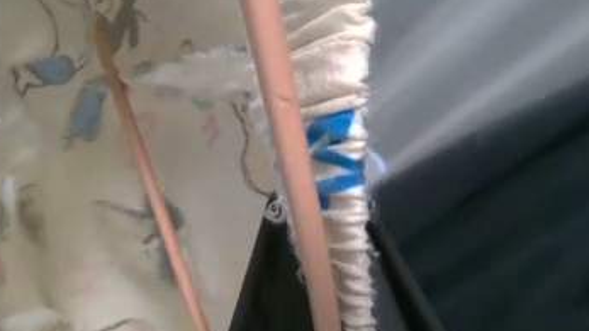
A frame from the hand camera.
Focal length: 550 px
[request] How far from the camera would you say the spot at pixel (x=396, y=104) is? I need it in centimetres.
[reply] Roughly 148.0 centimetres from the viewpoint.
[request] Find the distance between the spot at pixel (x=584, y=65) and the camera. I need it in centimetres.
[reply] Depth: 109.9 centimetres.
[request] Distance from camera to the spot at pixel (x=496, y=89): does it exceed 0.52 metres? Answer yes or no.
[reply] Yes.
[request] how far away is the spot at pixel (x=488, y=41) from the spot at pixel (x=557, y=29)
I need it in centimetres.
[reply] I get 15.9 centimetres.
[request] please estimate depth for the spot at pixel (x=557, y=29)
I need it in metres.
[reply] The spot at pixel (x=557, y=29) sits about 1.151 metres away.
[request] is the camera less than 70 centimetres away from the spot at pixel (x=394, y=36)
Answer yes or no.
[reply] No.
